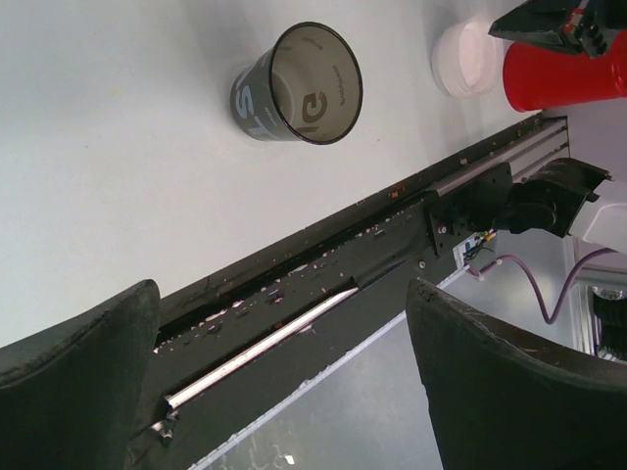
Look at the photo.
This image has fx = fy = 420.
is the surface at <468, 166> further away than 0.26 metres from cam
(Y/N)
Y
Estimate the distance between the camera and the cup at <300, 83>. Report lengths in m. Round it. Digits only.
0.38
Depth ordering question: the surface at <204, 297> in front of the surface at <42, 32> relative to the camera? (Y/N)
N
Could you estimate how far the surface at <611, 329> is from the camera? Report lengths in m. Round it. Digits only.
0.91
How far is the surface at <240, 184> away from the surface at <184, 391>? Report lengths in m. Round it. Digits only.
0.19
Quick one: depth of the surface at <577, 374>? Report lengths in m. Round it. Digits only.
0.07
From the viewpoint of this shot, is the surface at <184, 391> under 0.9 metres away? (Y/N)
Y
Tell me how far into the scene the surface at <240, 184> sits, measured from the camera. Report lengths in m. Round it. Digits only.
0.38
